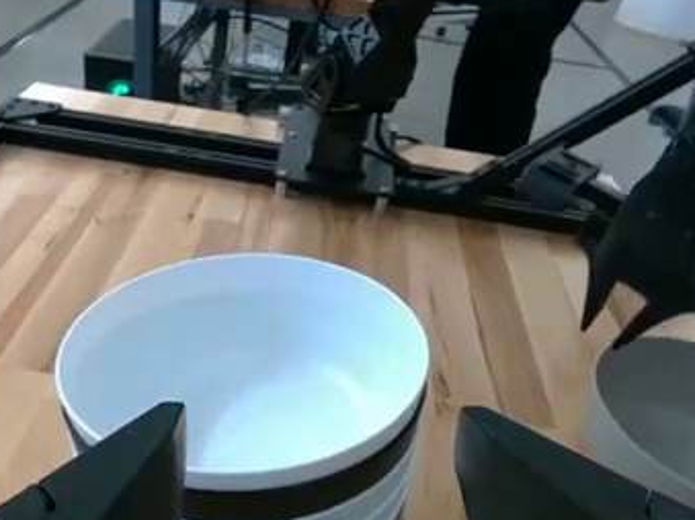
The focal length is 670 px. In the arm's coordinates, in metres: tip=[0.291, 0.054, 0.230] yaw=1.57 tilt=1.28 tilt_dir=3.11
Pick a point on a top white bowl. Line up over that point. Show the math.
Top white bowl: at (261, 336)
Spot straight below the gripper: below the image
Error right in the image: about -0.004 m
Error up in the image: about 0.172 m
Image right, in the arm's axes = (cos(yaw), sin(yaw)) = (cos(1.57), sin(1.57)) = (0.001, 1.000)
Image up, in the arm's axes = (-sin(yaw), cos(yaw)) = (-1.000, 0.001)
Move = error right * image right + error up * image up = -0.004 * (0.001, 1.000) + 0.172 * (-1.000, 0.001) = (-0.172, -0.004) m
Goal = tip + move = (0.291, 0.054) + (-0.172, -0.004) = (0.119, 0.050) m
Length of the move = sqrt((-0.172)^2 + (-0.004)^2) = 0.172 m
Lined up before moving (within 0.02 m)? 0.172 >= 0.02, so no
